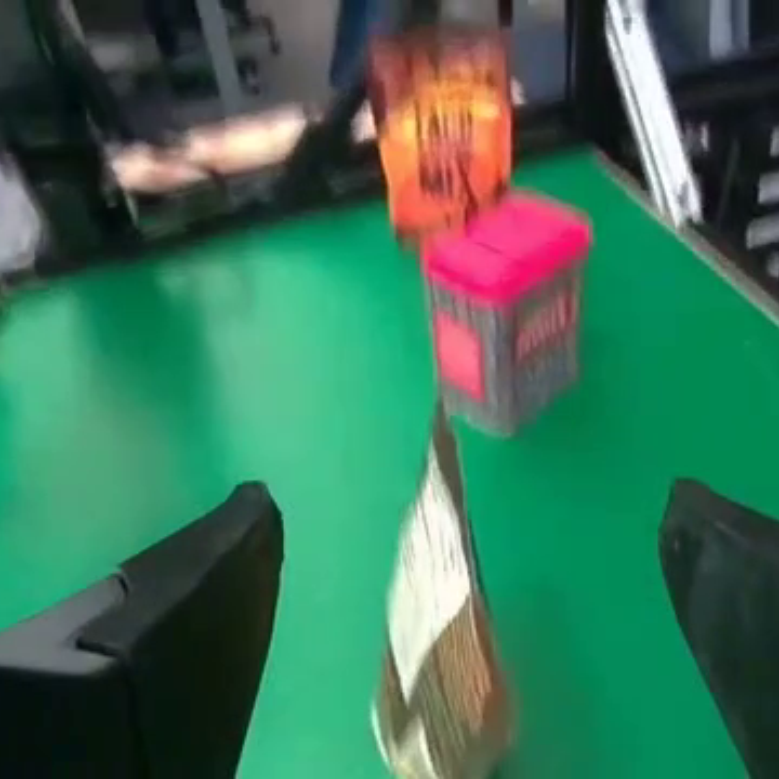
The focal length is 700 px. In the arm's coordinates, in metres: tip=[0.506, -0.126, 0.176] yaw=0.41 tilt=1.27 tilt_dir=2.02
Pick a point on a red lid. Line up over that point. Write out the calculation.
Red lid: at (524, 239)
Going straight down, the gripper lands at: (493, 743)
Gap right in the image ~ 0.031 m
Gap up in the image ~ 0.190 m
Image right, in the arm's axes = (cos(yaw), sin(yaw)) = (cos(0.41), sin(0.41)) = (0.917, 0.399)
Image up, in the arm's axes = (-sin(yaw), cos(yaw)) = (-0.399, 0.917)
Move = gap right * image right + gap up * image up = 0.031 * (0.917, 0.399) + 0.190 * (-0.399, 0.917) = (-0.047, 0.187) m
Goal = tip + move = (0.506, -0.126) + (-0.047, 0.187) = (0.459, 0.061) m
Length of the move = sqrt((-0.047)**2 + 0.187**2) = 0.193 m
Lined up before moving (within 0.02 m)? 0.193 >= 0.02, so no
